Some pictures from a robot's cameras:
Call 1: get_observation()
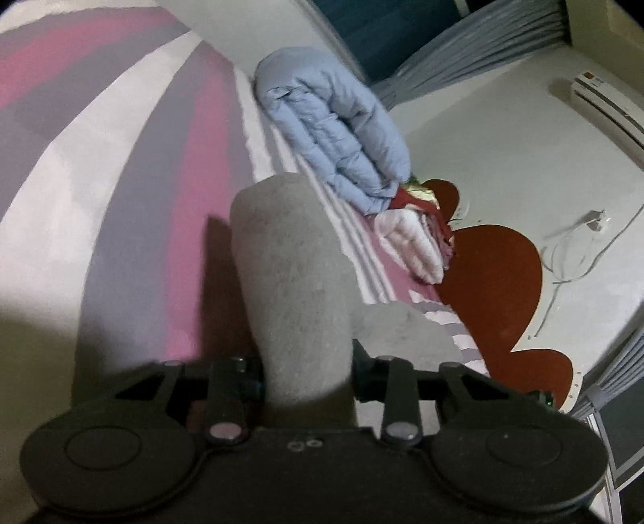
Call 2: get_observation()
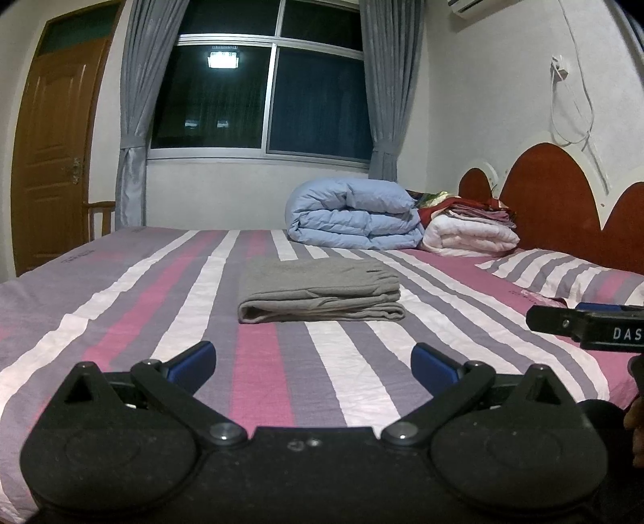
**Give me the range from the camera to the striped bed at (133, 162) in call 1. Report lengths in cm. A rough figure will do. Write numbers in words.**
Seventeen centimetres

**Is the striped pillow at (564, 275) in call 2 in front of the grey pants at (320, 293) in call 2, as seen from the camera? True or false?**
False

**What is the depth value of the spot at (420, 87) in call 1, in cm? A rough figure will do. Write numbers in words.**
One hundred forty-five centimetres

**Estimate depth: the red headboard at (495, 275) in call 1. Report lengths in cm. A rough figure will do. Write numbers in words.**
One hundred fifteen centimetres

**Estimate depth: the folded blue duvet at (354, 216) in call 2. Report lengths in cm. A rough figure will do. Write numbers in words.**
One hundred eleven centimetres

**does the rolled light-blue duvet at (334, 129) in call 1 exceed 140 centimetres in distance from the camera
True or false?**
False

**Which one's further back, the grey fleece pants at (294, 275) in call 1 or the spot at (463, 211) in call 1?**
The spot at (463, 211) in call 1

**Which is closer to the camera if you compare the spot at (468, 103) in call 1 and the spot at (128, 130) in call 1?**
The spot at (128, 130) in call 1

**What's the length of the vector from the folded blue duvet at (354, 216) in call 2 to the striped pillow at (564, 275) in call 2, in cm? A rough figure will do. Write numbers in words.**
Seventy-eight centimetres

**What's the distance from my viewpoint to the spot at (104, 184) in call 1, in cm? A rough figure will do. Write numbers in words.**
Fourteen centimetres

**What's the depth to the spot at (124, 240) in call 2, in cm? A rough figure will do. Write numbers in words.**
Ninety-nine centimetres

